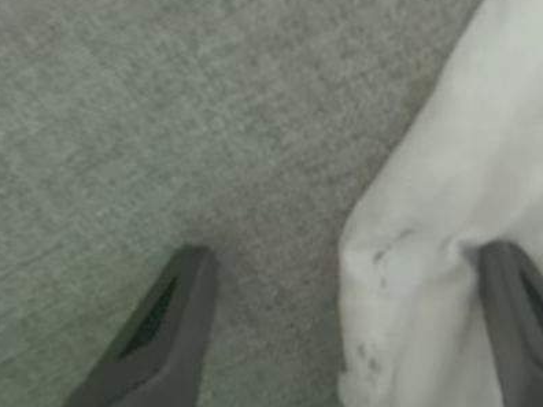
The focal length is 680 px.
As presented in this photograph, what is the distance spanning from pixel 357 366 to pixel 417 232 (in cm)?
2.1

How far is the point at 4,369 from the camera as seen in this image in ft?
0.322

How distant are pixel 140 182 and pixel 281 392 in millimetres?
35

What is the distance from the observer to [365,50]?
8.0 cm

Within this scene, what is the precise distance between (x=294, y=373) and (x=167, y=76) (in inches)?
1.71

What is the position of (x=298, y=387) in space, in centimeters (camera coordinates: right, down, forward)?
(0.4, 2.6, 9.3)

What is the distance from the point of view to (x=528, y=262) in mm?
91

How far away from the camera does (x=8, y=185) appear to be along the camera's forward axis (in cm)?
9.0

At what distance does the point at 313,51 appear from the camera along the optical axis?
0.081 m

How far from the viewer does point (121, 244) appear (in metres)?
0.091

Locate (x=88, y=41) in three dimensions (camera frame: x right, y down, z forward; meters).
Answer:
(-0.022, -0.020, 0.084)

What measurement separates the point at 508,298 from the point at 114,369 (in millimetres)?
50

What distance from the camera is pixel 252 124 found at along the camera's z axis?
84 mm

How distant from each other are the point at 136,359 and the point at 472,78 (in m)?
0.052

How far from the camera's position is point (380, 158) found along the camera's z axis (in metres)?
0.083

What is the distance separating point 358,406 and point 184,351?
2.8 centimetres

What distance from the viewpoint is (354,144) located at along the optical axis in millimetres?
83

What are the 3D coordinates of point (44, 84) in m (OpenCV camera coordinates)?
(-0.028, -0.015, 0.086)
